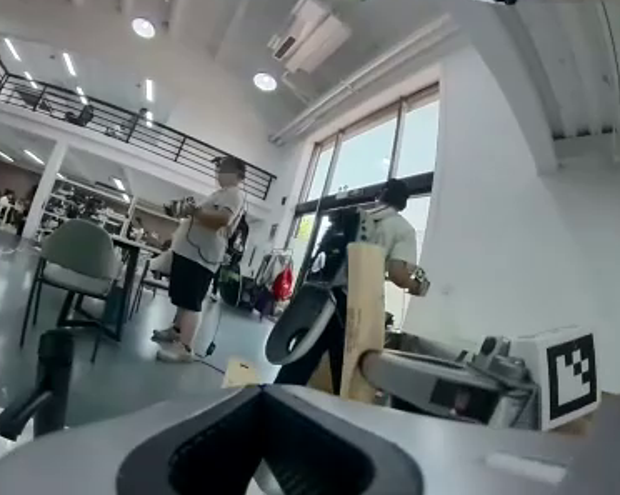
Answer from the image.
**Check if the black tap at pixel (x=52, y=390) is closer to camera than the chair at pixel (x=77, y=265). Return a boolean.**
True

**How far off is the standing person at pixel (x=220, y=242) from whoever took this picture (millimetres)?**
Around 1852 mm.

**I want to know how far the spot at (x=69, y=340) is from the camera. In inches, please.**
Looks like 7.4 in.

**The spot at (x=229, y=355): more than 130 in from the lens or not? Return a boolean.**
False

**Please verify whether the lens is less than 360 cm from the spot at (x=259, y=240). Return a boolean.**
False

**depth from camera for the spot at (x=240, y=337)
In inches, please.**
116.3 in from the camera.

